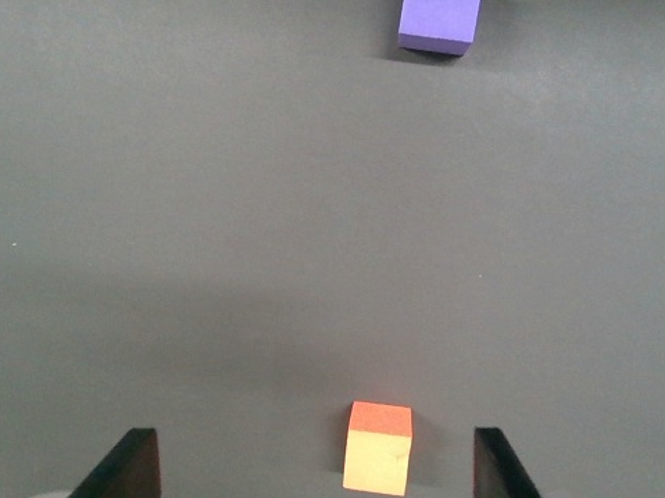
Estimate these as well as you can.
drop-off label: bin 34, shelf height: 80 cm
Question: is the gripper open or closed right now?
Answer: the gripper is open, with its two dark fingers spread apart.

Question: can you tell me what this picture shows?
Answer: it's a view down at a plain grey surface with two colored blocks on it and a pair of dark gripper fingers at the bottom edge.

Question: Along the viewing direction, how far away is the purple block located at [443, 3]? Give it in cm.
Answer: 43 centimeters

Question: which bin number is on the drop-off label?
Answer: the drop-off label says bin 34.

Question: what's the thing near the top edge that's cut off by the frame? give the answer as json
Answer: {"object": "purple block"}

